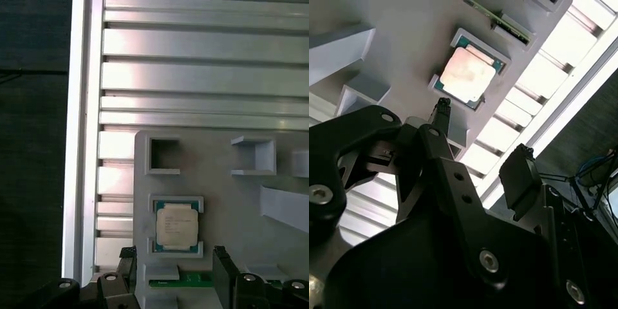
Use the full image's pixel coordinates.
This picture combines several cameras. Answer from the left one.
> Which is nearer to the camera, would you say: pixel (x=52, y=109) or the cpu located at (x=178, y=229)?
the cpu located at (x=178, y=229)
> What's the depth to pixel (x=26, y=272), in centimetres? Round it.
about 111 cm
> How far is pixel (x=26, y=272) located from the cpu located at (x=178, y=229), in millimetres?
about 1119 mm
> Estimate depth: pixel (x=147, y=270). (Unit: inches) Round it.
about 10 in
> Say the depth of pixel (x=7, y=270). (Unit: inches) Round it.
about 44 in
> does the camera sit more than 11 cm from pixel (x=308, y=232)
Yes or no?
yes
